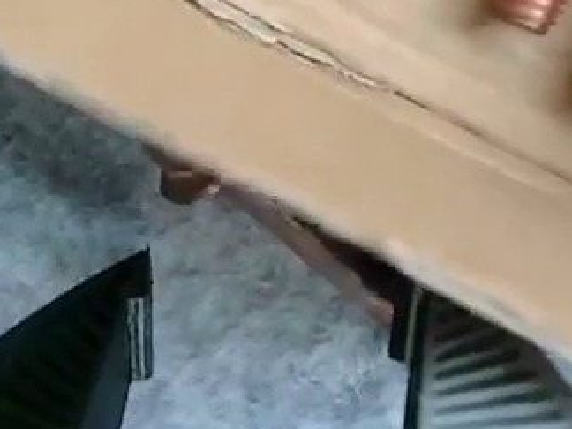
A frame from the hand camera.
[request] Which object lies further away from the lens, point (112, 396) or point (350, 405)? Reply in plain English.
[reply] Between point (112, 396) and point (350, 405), the more distant from the lens is point (350, 405).
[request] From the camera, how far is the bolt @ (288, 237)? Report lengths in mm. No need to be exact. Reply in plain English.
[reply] The bolt @ (288, 237) sits 114 mm from the camera.
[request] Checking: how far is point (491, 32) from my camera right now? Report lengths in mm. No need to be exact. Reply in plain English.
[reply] Point (491, 32) sits 109 mm from the camera.
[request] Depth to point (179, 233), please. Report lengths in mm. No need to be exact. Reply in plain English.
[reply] The camera is separated from point (179, 233) by 113 mm.
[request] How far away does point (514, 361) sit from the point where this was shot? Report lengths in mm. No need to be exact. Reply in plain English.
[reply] In this image, the depth of point (514, 361) is roughly 103 mm.
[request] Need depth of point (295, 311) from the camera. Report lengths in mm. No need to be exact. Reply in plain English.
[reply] Point (295, 311) is at a depth of 120 mm.
